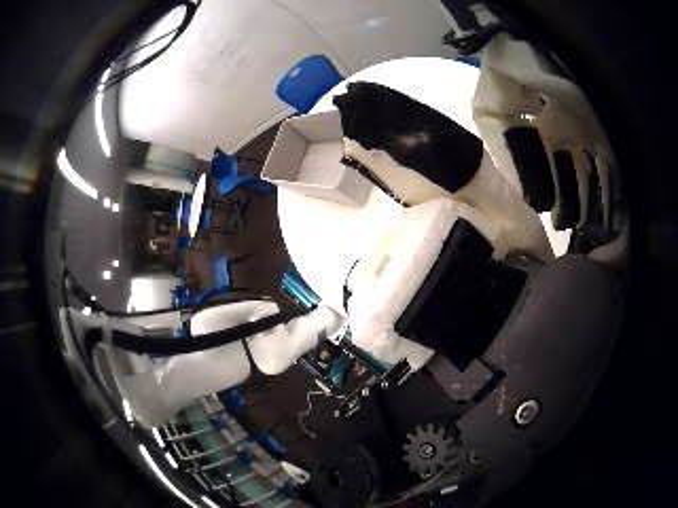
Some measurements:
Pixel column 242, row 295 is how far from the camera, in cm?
235.6 centimeters

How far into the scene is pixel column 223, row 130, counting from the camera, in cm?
240.8 centimeters

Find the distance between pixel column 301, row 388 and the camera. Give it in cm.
162.0 centimeters

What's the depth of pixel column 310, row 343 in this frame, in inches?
14.5 inches

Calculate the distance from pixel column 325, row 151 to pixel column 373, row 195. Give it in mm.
279 millimeters

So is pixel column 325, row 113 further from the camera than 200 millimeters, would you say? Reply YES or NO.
YES

